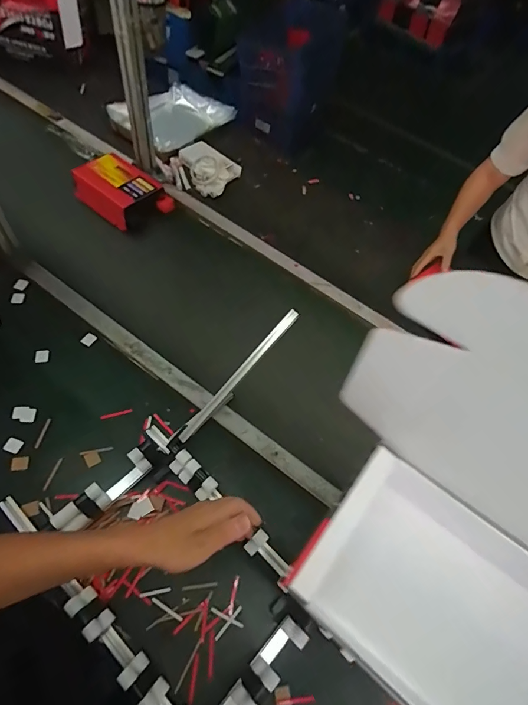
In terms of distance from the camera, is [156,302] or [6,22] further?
[6,22]

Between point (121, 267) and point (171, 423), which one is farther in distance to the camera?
point (121, 267)

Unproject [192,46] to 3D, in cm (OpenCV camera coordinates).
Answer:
(-38.5, -164.6, 212.2)

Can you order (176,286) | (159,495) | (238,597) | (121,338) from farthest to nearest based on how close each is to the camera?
(176,286) → (121,338) → (159,495) → (238,597)

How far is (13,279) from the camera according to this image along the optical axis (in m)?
0.88

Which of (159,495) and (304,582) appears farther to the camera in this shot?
(159,495)

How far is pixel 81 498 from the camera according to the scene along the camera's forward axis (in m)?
0.62

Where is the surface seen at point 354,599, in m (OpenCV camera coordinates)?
(0.109, 0.298, 0.453)

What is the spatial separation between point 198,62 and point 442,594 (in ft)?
8.63

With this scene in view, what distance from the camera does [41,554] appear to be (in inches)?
14.65

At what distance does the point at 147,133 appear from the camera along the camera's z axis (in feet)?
3.35

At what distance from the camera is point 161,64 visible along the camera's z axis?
2.17 meters

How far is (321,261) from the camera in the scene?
3.603 ft

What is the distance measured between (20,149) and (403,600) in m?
1.54

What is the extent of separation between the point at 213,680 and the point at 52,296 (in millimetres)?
816

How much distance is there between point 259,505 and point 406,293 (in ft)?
1.81

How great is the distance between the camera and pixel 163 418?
78.4 cm

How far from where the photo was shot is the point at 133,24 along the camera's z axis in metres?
0.78

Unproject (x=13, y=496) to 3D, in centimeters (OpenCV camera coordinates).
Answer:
(-43.4, 25.0, 65.8)

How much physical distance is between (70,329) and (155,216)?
1.288 feet

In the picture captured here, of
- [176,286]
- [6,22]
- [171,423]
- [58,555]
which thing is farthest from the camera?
[6,22]

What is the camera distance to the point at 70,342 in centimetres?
83.9

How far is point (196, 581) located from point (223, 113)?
1322 millimetres
